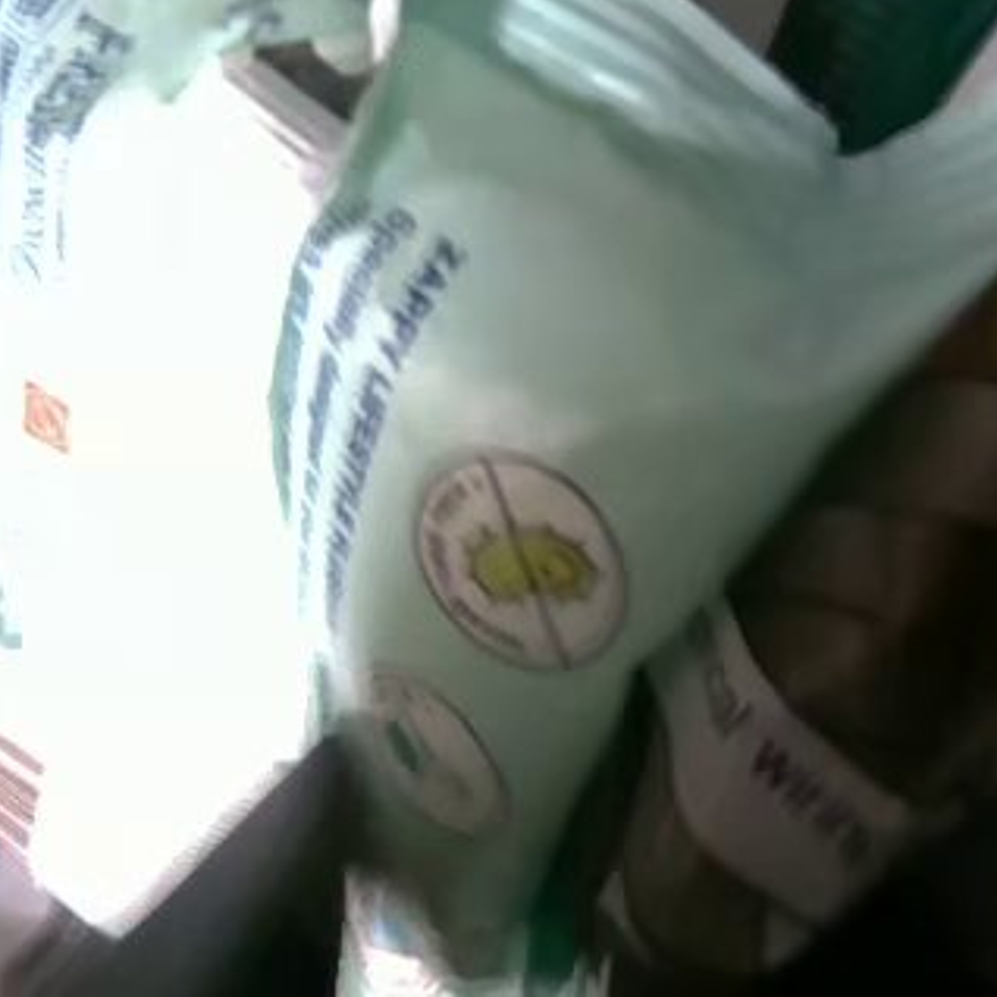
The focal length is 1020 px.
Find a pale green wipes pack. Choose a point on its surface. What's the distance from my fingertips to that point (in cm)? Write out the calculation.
Where the fingertips would meet: at (521, 794), depth ≈ 9.5 cm
Pale green wipes pack: at (619, 293), depth ≈ 7.1 cm
Forward = object depth - fingertip depth = 7.1 - 9.5 = -2.4 cm
Right of the fingertips ≈ 0.7 cm
Down from the fingertips ≈ -4.3 cm
Total distance = √(forward² + right² + down²) = √((-2.4)² + 0.7² + (-4.3)²) = 5.0 cm
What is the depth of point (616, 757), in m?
0.08
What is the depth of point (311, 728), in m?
0.09
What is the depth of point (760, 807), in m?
0.07
